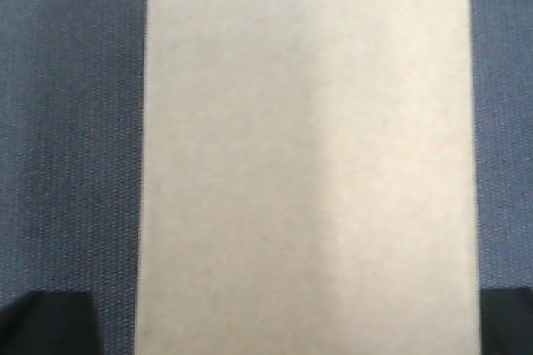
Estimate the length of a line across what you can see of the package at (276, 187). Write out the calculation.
True span ≈ 4.8 cm
Edge pixels: (142, 187), (474, 187)
Span in pixels = 474 - 142 = 332 px
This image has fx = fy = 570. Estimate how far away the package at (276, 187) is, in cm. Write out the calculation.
Distance from the camera = focal length · true span / span in pixels = 570 · 4.8 / 332 = 8.2 cm
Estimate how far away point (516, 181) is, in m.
0.252
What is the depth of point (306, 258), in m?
0.080
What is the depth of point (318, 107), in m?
0.084
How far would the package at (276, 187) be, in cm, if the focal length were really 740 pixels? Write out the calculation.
Distance from the camera = focal length · true span / span in pixels = 740 · 4.8 / 332 = 10.7 cm
